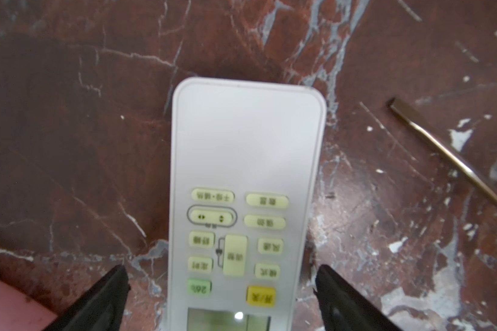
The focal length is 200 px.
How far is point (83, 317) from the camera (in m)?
0.066
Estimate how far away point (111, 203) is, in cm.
9.9
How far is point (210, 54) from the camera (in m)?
0.085
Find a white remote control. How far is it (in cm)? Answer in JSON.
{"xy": [246, 169], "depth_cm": 7.8}
